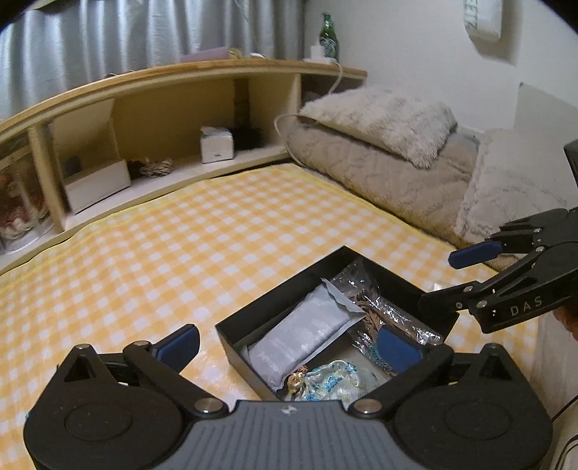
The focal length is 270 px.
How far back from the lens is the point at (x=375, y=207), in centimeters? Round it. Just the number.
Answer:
58
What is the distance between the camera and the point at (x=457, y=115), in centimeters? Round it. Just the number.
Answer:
65
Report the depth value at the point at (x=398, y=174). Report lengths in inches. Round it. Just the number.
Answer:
22
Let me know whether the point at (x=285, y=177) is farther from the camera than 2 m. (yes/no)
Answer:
No
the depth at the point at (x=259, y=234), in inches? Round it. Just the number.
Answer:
19
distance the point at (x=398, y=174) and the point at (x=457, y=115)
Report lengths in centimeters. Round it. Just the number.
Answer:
43
